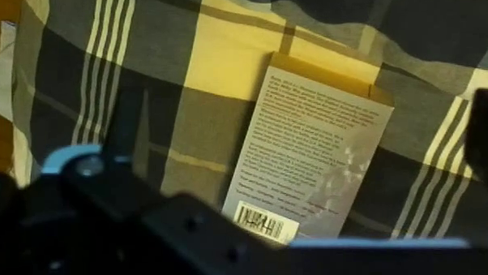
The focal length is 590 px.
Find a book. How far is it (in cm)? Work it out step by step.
Location: (322, 111)
Edge pixels: (244, 137), (363, 177)
Size in pixels = √((363 − 244)² + (177 − 137)²) = 126 px
Actual size ≈ 10.6 cm
Distance = focal length × actual size / size in pixels = 590 × 10.6 / 126 = 49.6 cm
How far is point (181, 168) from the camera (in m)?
0.575
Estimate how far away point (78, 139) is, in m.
0.603
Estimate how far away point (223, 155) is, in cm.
55.8
